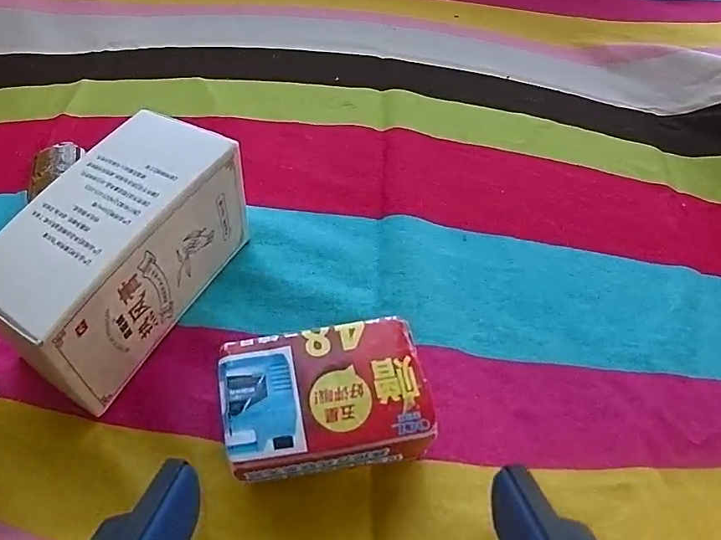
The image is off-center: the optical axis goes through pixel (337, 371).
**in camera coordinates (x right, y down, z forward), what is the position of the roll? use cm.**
(-13.1, -7.6, 19.5)

